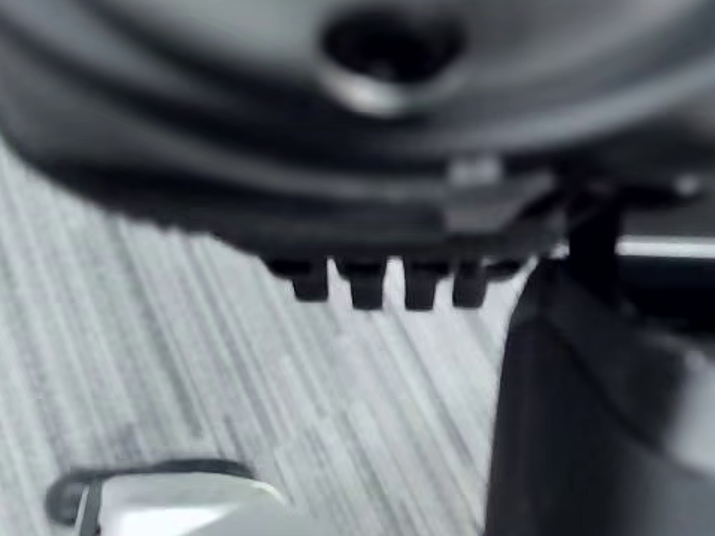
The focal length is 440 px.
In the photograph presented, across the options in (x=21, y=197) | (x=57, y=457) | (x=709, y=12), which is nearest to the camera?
(x=709, y=12)

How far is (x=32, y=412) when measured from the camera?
0.493 metres

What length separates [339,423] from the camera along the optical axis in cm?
55.2

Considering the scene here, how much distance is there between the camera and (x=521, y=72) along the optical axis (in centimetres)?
4.3

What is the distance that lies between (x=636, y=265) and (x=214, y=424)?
21.67 inches

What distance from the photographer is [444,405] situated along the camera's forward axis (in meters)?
0.588

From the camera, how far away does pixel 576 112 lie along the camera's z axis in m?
0.042

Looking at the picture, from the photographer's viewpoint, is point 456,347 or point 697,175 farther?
point 456,347

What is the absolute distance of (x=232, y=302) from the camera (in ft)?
1.912

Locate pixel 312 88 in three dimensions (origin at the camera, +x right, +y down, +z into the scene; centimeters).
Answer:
(-0.4, -1.7, 4.5)

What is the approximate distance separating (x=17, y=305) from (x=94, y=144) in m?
0.600

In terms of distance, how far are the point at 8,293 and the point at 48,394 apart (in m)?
0.126

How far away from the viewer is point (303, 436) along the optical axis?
53.7cm

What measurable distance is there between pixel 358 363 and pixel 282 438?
0.432ft

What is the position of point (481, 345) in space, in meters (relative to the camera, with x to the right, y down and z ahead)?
(0.183, 0.116, 0.635)

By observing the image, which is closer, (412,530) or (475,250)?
(475,250)

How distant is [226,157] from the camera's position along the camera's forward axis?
0.047m

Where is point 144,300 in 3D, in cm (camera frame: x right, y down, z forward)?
(-25.4, 4.2, 56.2)

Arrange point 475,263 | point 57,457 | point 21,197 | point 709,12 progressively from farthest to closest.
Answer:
point 21,197, point 57,457, point 475,263, point 709,12

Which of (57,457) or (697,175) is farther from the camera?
(57,457)

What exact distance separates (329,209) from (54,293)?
600mm

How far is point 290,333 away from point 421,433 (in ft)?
0.714

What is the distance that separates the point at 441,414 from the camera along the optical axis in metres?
0.582
